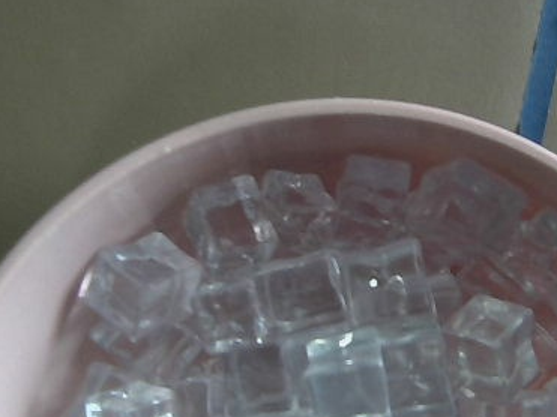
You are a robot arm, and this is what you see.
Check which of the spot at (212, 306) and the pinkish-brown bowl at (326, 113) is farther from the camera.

the spot at (212, 306)

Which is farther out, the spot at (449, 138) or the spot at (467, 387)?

the spot at (467, 387)

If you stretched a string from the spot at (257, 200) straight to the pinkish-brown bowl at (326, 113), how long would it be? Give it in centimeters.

6.2 cm

